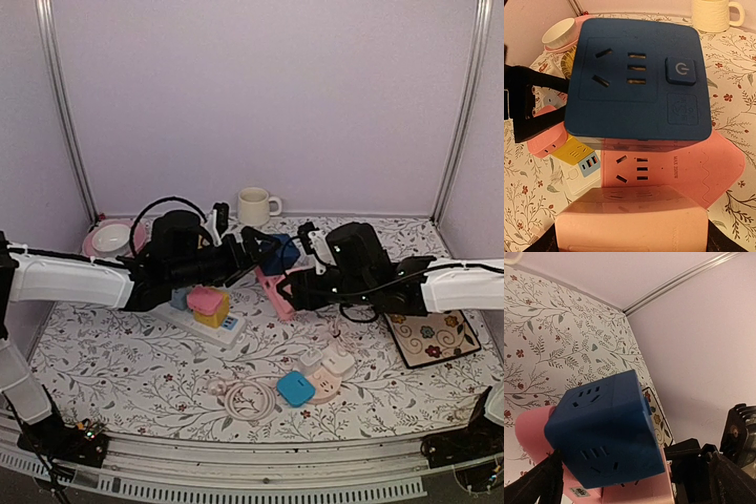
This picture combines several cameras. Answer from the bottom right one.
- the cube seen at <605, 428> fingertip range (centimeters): 3
